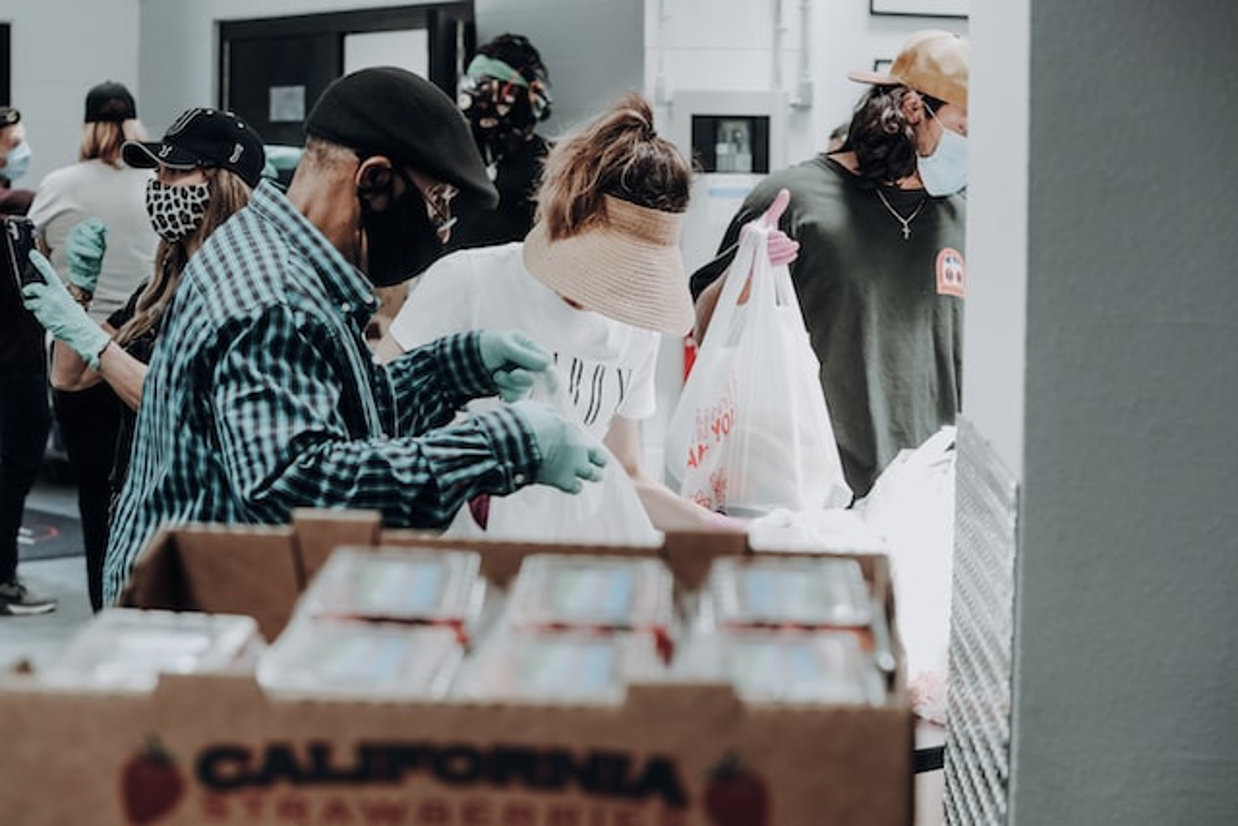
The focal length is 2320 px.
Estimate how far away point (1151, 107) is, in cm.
212.9
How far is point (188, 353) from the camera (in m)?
2.54
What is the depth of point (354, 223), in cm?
274.4
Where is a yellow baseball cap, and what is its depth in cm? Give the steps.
Position in the image: (927, 66)
Edge pixels: (848, 74), (970, 62)
Size in pixels = sqrt((970 - 848)^2 + (74 - 62)^2) = 123 px
Physical size: about 21.3 cm
Depth = focal length * physical size / size in pixels = 2320 * 21.3 / 123 = 401.8 cm
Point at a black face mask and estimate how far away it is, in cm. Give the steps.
Position in the image: (399, 236)
Edge pixels: (395, 171), (401, 283)
Size in pixels = sqrt((401 - 395)^2 + (283 - 171)^2) = 112 px
Physical size: about 13.5 cm
Depth = focal length * physical size / size in pixels = 2320 * 13.5 / 112 = 279.6 cm
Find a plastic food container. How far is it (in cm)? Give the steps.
Position in the image: (151, 649)
Edge pixels: (47, 666), (260, 633)
Size in pixels = sqrt((260 - 47)^2 + (666 - 633)^2) = 216 px
Physical size: about 18.1 cm
Depth = focal length * physical size / size in pixels = 2320 * 18.1 / 216 = 194.4 cm
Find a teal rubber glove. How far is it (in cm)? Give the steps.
Position in the image: (62, 314)
Edge pixels: (31, 250), (97, 368)
Size in pixels = sqrt((97 - 31)^2 + (368 - 250)^2) = 135 px
Physical size: about 23.7 cm
Depth = focal length * physical size / size in pixels = 2320 * 23.7 / 135 = 407.3 cm
